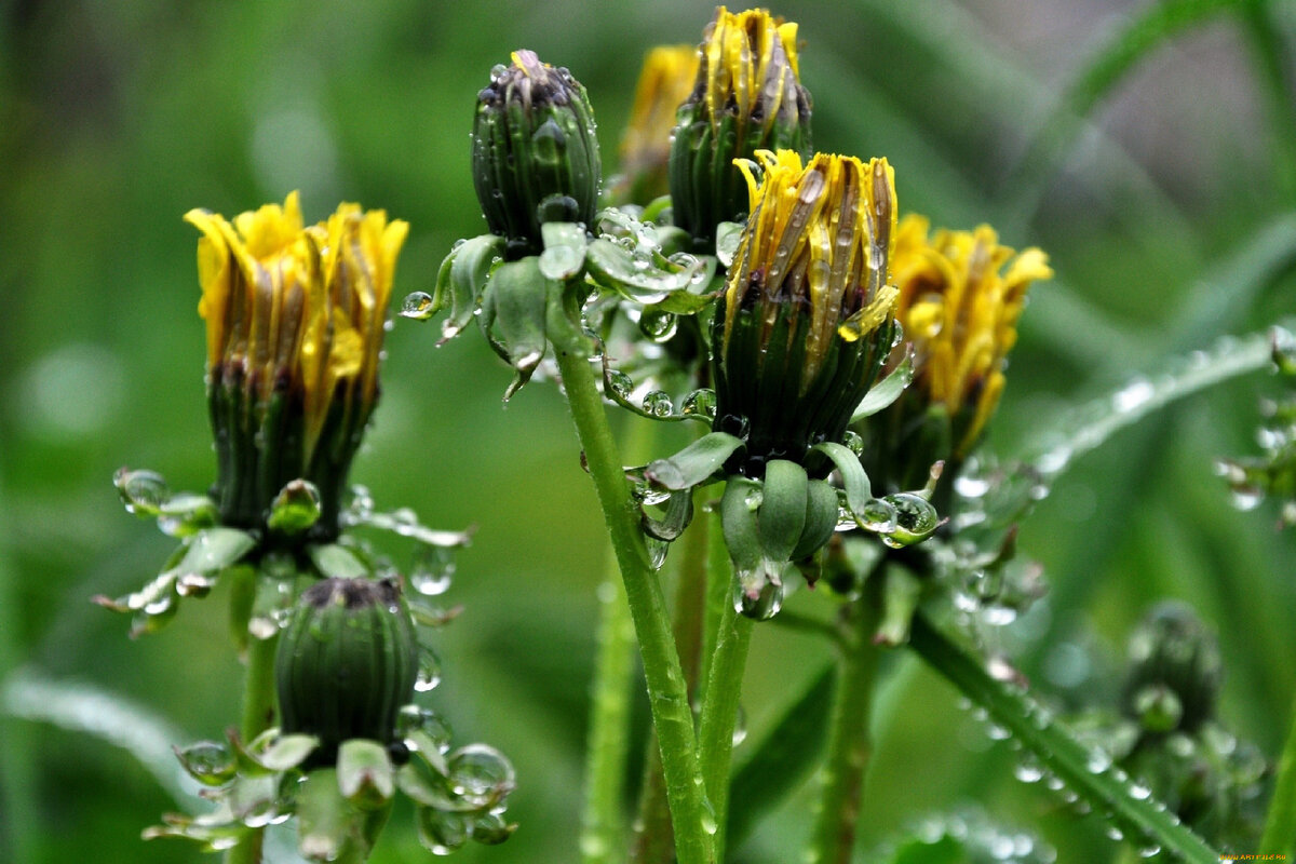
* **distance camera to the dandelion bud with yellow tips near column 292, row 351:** 184 mm
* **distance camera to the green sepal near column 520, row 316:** 153 mm
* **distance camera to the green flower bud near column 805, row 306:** 158 mm
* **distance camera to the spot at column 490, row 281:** 156 mm
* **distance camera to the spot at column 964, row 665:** 189 mm
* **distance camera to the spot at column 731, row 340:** 160 mm
